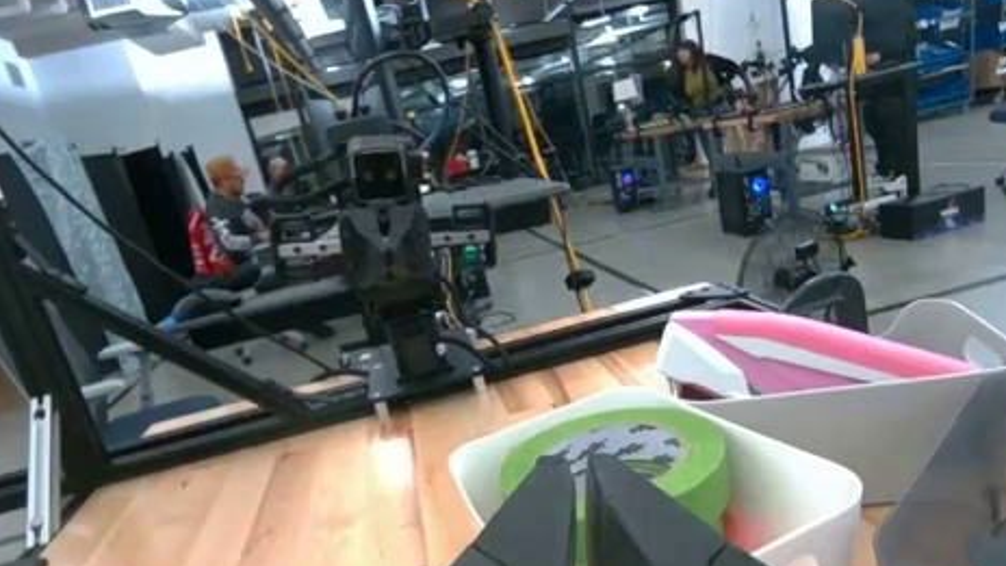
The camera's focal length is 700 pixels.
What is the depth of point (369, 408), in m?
0.76
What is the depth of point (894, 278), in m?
3.52
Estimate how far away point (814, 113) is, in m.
3.96
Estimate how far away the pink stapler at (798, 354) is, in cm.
39.9
